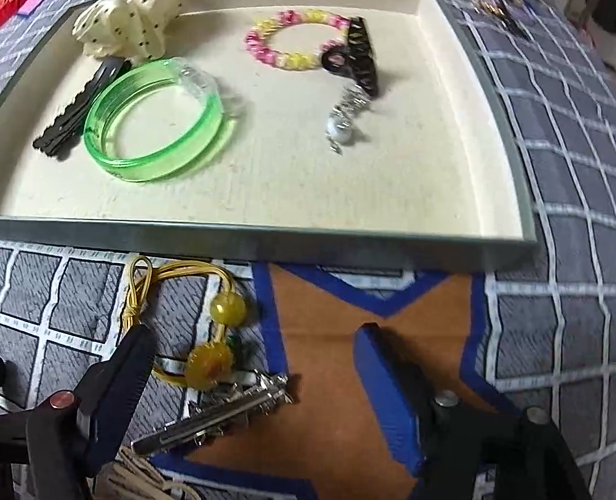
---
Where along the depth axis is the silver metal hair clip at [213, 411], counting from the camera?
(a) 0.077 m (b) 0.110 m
(b) 0.110 m
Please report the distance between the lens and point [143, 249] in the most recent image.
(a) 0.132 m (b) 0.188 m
(a) 0.132 m
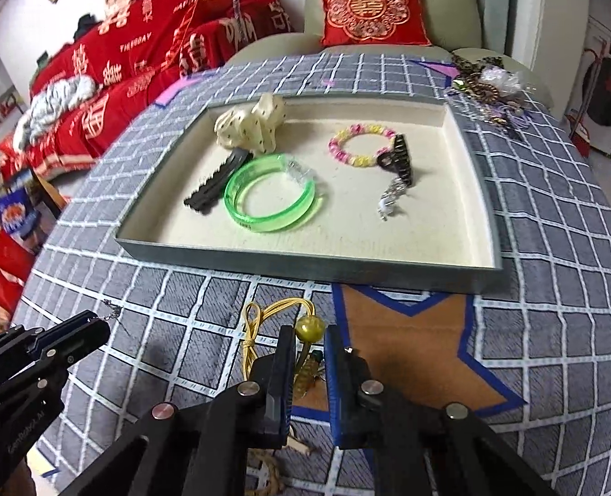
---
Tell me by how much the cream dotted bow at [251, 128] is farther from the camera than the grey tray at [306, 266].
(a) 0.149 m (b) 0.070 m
(b) 0.070 m
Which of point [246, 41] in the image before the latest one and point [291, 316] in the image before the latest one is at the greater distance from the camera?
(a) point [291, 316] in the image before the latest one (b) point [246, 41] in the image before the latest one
(b) point [246, 41] in the image before the latest one
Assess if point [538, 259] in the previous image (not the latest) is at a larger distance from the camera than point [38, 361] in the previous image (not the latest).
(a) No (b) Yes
(b) Yes
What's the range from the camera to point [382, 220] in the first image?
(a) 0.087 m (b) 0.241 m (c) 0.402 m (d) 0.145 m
(d) 0.145 m
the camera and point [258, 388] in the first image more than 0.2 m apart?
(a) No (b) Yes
(a) No
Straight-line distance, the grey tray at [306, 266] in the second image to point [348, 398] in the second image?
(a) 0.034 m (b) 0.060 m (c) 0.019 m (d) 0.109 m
(d) 0.109 m
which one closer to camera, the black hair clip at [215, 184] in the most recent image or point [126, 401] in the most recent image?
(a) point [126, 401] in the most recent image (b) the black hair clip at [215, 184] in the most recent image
(a) point [126, 401] in the most recent image
